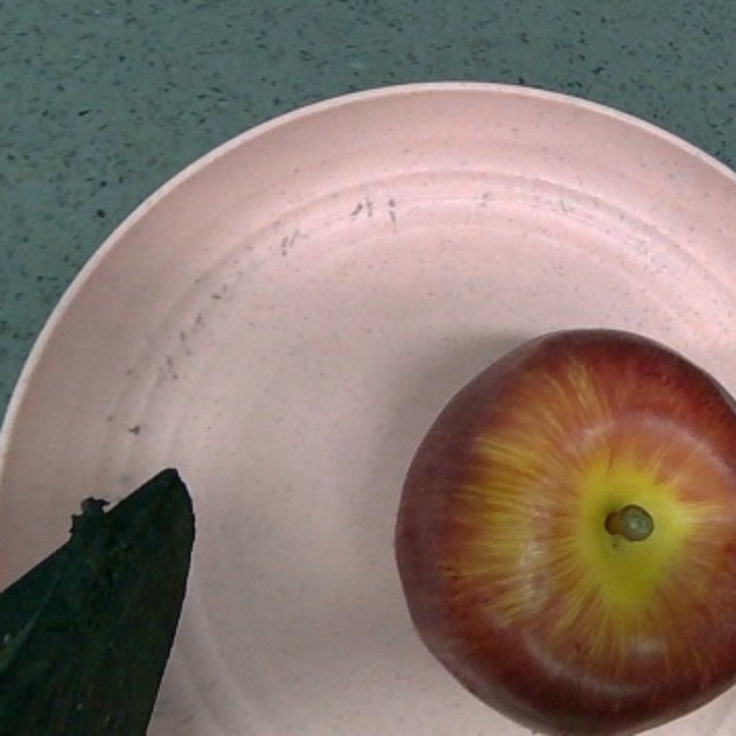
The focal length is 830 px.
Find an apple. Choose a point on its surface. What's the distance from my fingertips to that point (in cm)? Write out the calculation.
Where the fingertips would meet: pixel (534, 500), depth ≈ 10.2 cm
Apple: pixel (598, 535), depth ≈ 14.5 cm
Forward = object depth − fingertip depth = 14.5 − 10.2 = 4.3 cm
Right of the fingertips ≈ 1.6 cm
Down from the fingertips ≈ 1.4 cm
Straight-line distance = √(forward² + right² + down²) = √(4.3² + 1.6² + 1.4²) = 4.8 cm
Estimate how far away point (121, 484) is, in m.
0.199
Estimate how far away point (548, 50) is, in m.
0.277
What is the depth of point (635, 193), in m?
0.237
